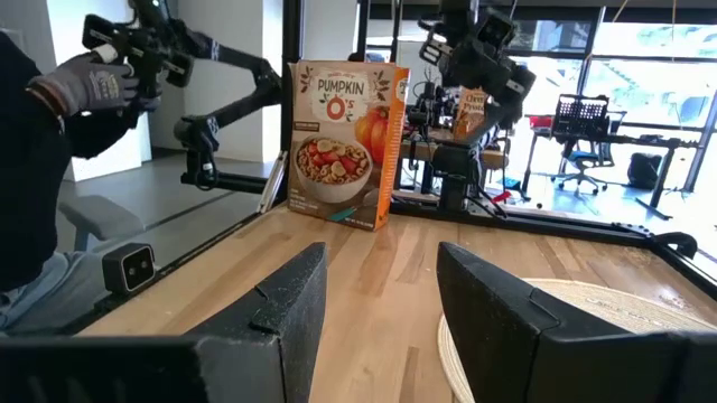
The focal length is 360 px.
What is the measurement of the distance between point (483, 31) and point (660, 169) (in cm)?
398.5

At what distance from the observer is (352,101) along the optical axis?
2.109 feet

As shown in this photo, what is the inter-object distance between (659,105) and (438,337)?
14.769 feet

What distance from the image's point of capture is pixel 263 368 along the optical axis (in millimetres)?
51

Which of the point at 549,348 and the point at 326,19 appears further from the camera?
the point at 326,19

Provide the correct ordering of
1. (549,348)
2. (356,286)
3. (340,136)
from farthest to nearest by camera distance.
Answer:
(340,136) → (356,286) → (549,348)

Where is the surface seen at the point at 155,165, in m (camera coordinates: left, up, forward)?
(2.259, 0.432, 4.071)

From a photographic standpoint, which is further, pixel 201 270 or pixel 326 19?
pixel 326 19

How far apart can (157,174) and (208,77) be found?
3.761 ft

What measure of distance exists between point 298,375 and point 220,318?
0.020m

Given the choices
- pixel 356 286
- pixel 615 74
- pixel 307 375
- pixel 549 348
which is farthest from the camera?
pixel 615 74

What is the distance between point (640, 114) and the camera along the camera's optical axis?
12.008ft

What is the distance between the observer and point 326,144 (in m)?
0.680

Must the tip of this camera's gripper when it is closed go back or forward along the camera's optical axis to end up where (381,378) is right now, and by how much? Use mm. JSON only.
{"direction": "forward", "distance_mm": 218}

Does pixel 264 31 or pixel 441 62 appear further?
pixel 264 31

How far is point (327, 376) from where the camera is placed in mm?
325

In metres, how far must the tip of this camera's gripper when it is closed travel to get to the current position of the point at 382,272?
0.422

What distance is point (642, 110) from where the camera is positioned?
3.650 metres

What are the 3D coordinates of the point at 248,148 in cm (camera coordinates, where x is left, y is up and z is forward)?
(119.7, 60.9, 402.4)

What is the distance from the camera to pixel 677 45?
3.586m

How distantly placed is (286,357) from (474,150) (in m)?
0.698

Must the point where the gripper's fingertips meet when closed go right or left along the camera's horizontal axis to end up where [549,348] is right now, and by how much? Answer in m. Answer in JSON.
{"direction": "right", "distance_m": 0.020}

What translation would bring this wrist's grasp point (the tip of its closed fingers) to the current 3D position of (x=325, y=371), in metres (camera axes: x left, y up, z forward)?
(0.039, -0.134, 0.221)

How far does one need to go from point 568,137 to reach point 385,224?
3.348 m

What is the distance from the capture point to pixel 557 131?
342.4cm

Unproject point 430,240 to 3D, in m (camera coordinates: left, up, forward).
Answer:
(-0.131, -0.065, 0.647)

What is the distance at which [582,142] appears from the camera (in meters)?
3.493
